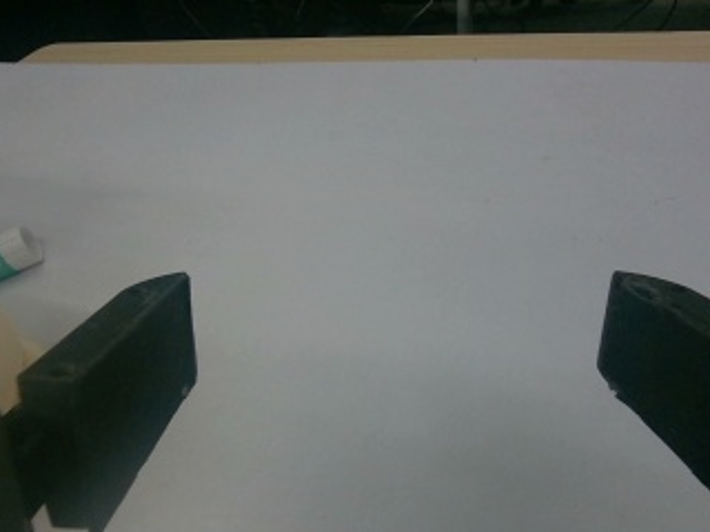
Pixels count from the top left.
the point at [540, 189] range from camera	0.276 meters
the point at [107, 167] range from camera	0.370 meters
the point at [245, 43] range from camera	0.544 meters
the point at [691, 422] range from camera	0.077 meters
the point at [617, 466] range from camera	0.173 meters
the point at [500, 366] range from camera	0.207 meters
